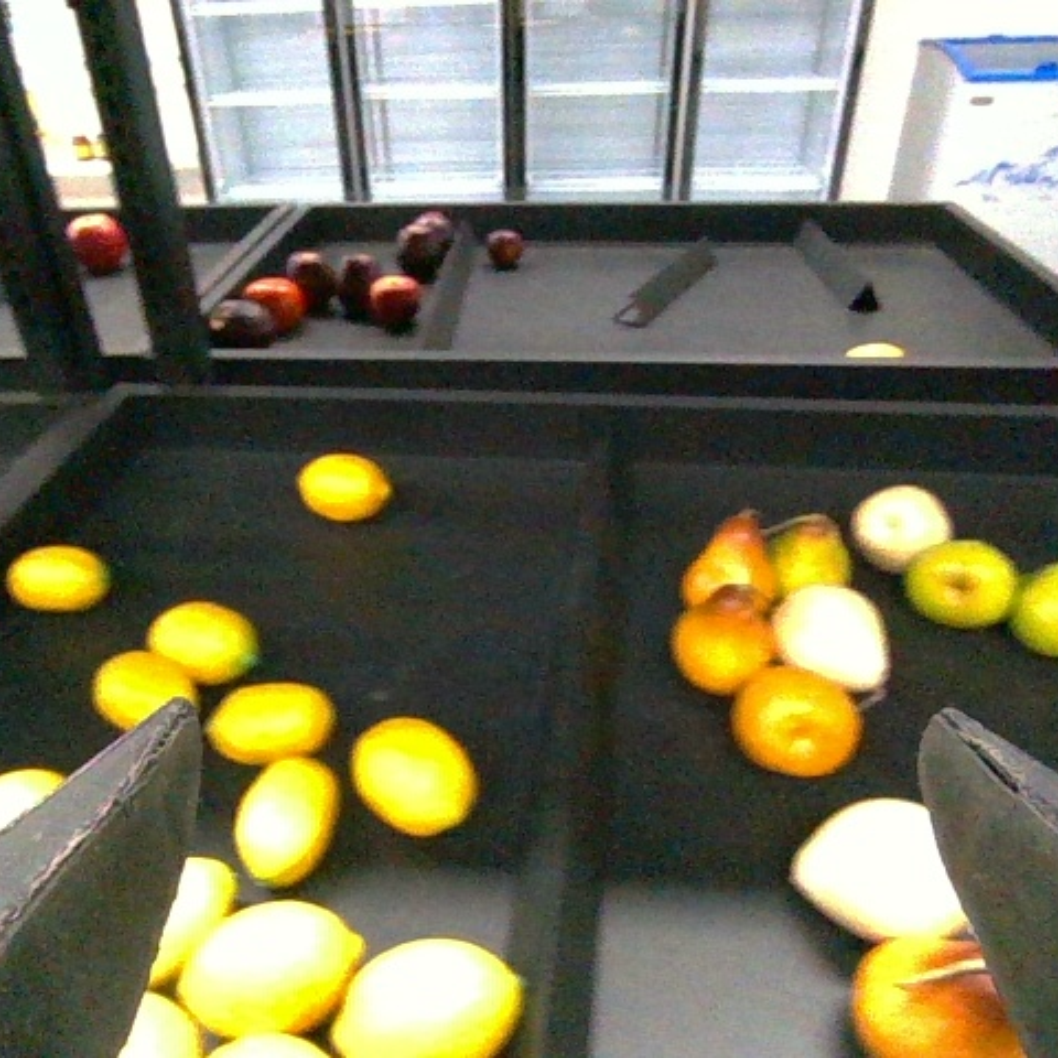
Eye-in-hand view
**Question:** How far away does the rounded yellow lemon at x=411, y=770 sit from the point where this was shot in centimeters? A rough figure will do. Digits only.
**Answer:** 55

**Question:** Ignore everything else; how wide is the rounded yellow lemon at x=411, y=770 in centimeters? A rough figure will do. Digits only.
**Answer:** 9

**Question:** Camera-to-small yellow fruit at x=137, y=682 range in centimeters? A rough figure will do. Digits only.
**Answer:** 64

